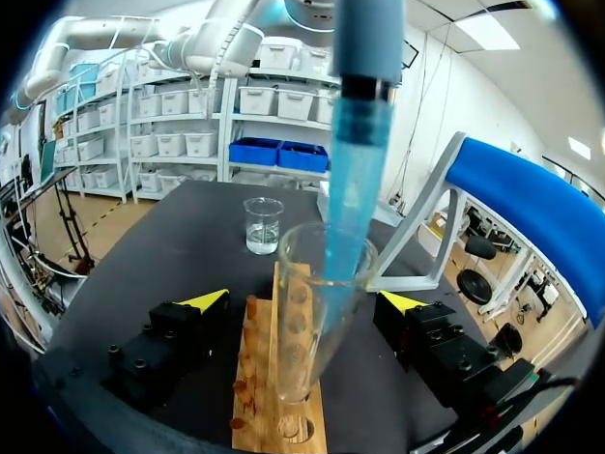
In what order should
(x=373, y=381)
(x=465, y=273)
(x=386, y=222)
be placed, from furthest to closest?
1. (x=465, y=273)
2. (x=386, y=222)
3. (x=373, y=381)

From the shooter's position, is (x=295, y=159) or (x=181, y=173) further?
(x=181, y=173)

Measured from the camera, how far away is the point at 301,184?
209.3 centimetres

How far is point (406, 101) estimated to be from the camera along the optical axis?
183.4cm

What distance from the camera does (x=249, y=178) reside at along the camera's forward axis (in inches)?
78.32

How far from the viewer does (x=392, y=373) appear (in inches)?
7.25

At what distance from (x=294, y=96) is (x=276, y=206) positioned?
1.36 metres

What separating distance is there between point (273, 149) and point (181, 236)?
1.38 m

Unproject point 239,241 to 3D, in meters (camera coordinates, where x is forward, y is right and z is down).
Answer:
(0.373, -0.120, 0.027)

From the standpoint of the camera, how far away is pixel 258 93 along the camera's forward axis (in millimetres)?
1312

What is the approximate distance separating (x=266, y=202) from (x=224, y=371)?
0.897ft

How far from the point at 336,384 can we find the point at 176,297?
235mm

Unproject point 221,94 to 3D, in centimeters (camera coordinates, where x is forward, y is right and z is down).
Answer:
(147.7, -74.8, -121.5)

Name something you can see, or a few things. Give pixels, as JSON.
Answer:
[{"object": "single test tube", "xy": [315, 326]}, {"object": "wooden rack", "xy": [267, 436]}]

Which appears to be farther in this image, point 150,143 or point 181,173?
point 181,173

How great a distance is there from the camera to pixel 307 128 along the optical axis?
2012 millimetres

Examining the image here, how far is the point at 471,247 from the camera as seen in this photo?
1.00 metres

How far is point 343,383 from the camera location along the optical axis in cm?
17.6
